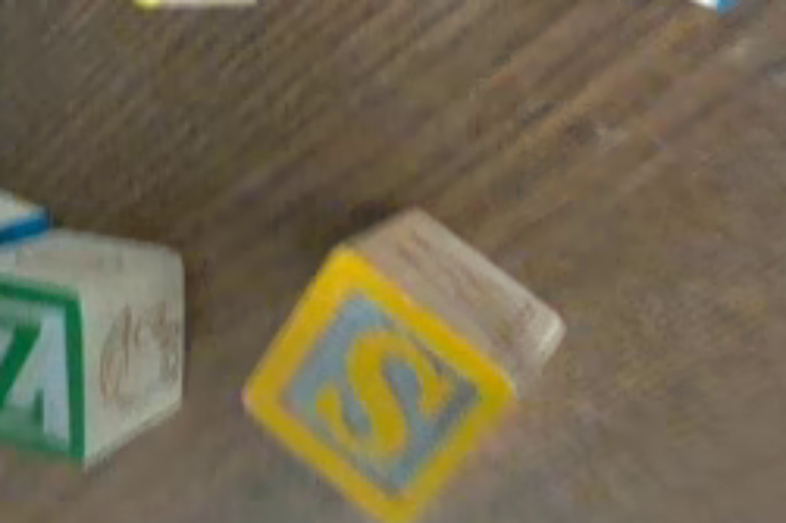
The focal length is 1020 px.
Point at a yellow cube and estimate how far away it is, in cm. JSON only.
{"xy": [418, 339], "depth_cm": 13.7}
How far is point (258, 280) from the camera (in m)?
0.184
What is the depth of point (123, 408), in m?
0.175
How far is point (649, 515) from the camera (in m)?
0.163
